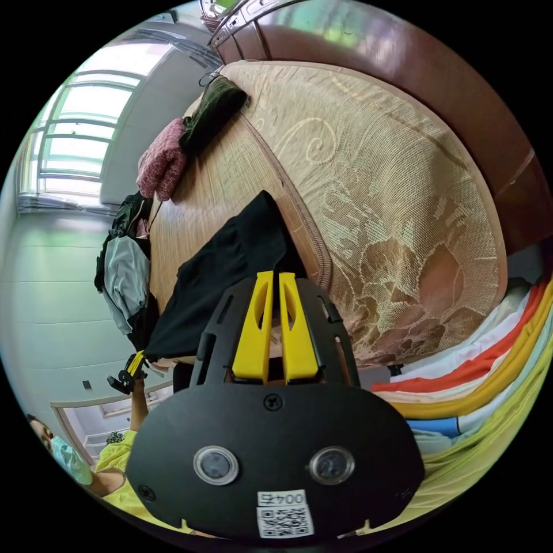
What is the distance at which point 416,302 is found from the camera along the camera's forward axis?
131 millimetres

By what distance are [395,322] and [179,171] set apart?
0.89 m

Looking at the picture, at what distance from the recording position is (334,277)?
21.4cm

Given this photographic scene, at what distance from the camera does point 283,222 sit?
0.26 meters

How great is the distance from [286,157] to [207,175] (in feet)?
1.16

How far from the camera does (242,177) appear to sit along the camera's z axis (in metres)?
0.34

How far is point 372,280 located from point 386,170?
132mm

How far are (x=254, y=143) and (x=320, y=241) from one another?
1.093ft

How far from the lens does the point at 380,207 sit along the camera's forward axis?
153 millimetres

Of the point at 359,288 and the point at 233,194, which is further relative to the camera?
the point at 233,194

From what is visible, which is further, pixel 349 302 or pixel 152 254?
pixel 152 254

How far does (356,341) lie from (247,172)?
42.0 centimetres

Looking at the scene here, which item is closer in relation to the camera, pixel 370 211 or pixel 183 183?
pixel 370 211

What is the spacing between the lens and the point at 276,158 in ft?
0.91

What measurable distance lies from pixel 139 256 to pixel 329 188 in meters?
1.16

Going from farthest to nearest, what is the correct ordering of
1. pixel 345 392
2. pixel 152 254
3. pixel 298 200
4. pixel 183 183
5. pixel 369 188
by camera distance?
pixel 152 254 > pixel 183 183 > pixel 298 200 > pixel 369 188 > pixel 345 392

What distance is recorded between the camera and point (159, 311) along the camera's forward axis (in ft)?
2.39

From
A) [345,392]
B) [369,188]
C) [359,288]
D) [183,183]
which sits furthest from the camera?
[183,183]

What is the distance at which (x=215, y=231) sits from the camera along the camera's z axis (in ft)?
1.33

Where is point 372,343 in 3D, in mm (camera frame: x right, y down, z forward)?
(125, 83, 183)

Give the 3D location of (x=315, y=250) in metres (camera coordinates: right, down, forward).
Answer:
(0.055, -0.045, 0.231)

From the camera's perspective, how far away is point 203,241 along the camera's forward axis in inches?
17.30

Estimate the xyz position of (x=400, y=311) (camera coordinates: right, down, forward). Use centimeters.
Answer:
(13.4, 3.4, 14.4)
